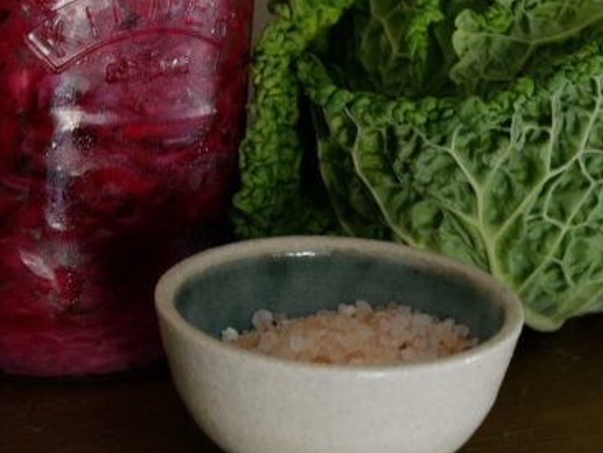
In this picture, how far from the camera is the jar with beet chunks at (93, 14) (centimetres)? Format: JSON
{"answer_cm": 80.0}

